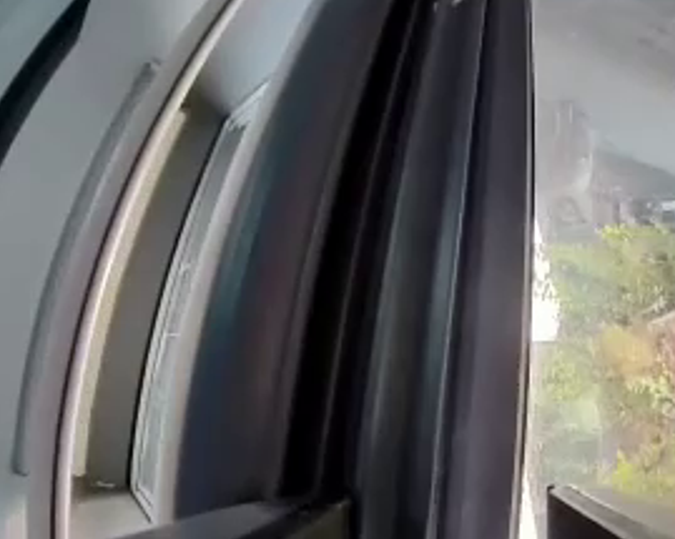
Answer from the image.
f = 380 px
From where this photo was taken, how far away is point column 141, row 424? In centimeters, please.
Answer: 67.0 cm.
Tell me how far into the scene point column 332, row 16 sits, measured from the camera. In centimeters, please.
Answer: 13.0 cm.
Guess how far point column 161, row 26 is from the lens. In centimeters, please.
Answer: 66.3 cm.
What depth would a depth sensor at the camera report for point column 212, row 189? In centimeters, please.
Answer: 78.3 cm.
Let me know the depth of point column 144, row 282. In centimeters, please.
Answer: 74.3 cm.
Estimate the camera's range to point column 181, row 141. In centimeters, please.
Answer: 81.6 cm.
